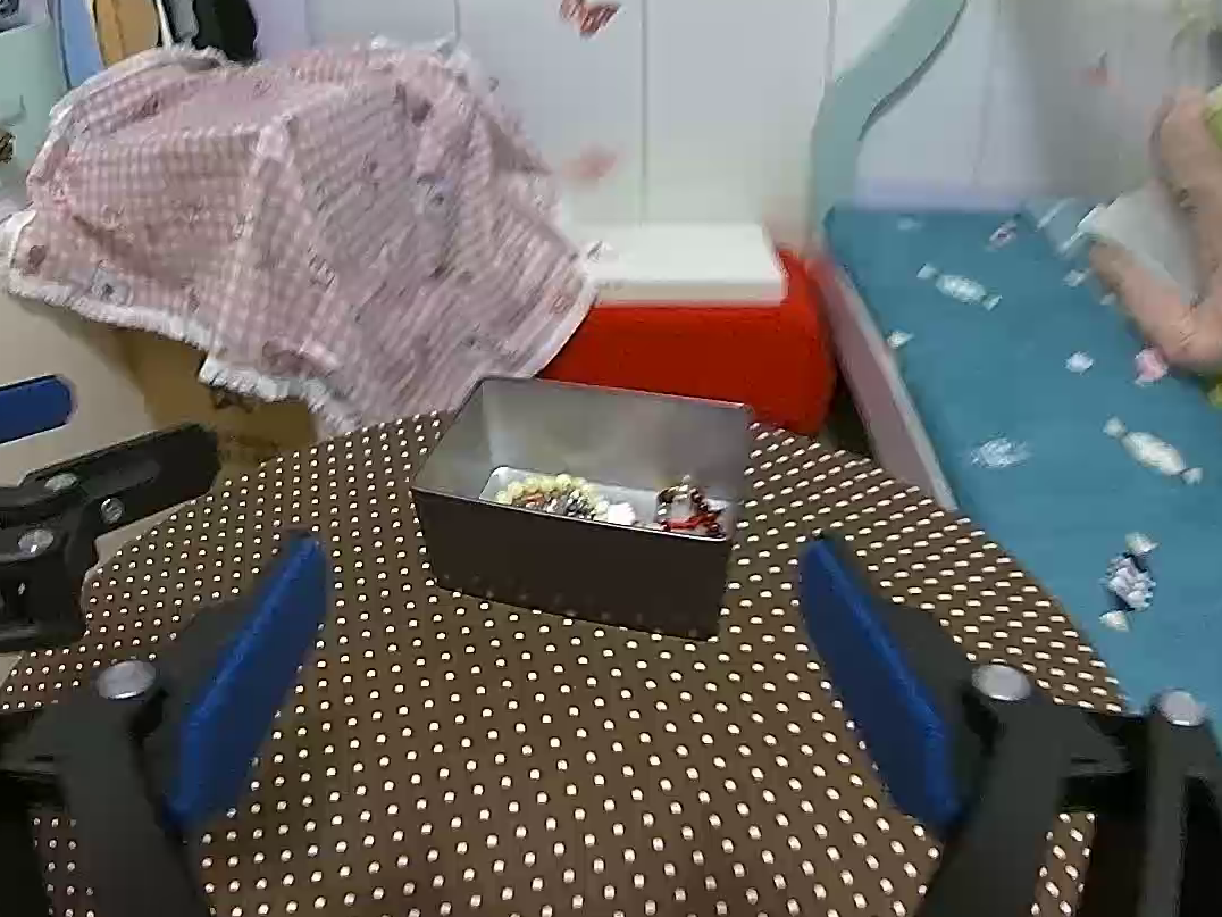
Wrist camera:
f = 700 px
- Which way does the pink checked cloth near 337,221 travel if it's shoved inward, toward the photo's middle, left or right?
= right
- Which side of the pink checked cloth near 337,221 do I nudge, left or right, so it ends up farther from the middle of the image?
= right
